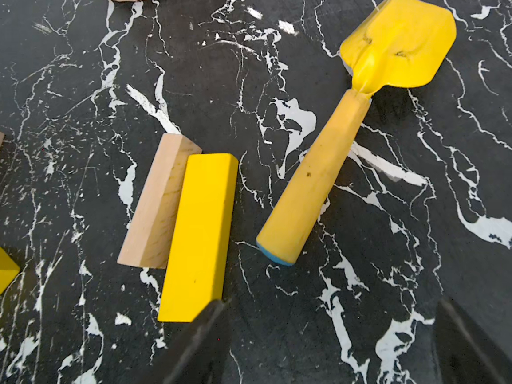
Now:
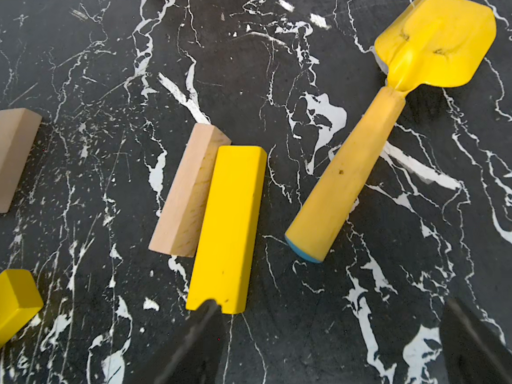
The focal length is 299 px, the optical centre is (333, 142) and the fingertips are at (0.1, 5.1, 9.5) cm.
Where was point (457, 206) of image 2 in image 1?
[424, 201]
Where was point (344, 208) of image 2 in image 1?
[314, 209]
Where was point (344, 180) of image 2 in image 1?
[311, 182]
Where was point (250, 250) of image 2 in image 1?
[223, 257]
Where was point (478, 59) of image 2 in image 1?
[439, 60]
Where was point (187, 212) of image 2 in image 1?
[157, 224]
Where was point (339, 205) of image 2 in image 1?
[308, 208]
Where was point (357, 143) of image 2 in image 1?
[324, 146]
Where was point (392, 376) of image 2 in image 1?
[365, 372]
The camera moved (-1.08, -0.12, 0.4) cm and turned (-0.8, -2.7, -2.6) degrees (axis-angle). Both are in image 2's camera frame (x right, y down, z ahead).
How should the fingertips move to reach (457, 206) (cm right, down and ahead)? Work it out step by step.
Match in image 1: (424, 201)
Lens distortion: small
Without the rotation = (424, 201) rotated by (0.8, 2.7, 2.6) degrees = (437, 202)
Disparity in x = 437 − 457 = -20 px
Pixels from centre = 437 − 333 = 104 px
Depth = (focal length × move right − pixels from centre × move ahead) / disparity = (299 × (-1.08) − 104 × 0.4) / (-20) = (-322.92 − 41.6) / (-20) = -364.52 / (-20) = 18.2 cm
Right of the camera ≈ 7.6 cm
Down from the camera ≈ 3.6 cm
Offset = (right, down, depth) − fingertips = (7.6, 3.6, 18.2) − (0.1, 5.1, 9.5) = (7.5, -1.5, 8.7) cm
Between the fingers? no
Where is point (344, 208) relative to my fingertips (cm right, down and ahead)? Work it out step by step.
Match in image 1: (314, 209)
Lens distortion: small
Without the rotation = (314, 209) rotated by (0.8, 2.7, 2.6) degrees = (325, 204)
Disparity in x = 325 − 344 = -19 px
Pixels from centre = 325 − 333 = -8 px
Depth = (focal length × move right − pixels from centre × move ahead) / disparity = (299 × (-1.08) − (-8) × 0.4) / (-19) = (-322.92 − (-3.2)) / (-19) = -319.72 / (-19) = 16.8 cm
Right of the camera ≈ 0.7 cm
Down from the camera ≈ 3.4 cm
Offset = (right, down, depth) − fingertips = (0.7, 3.4, 16.8) − (0.1, 5.1, 9.5) = (0.6, -1.7, 7.3) cm
Between the fingers? no
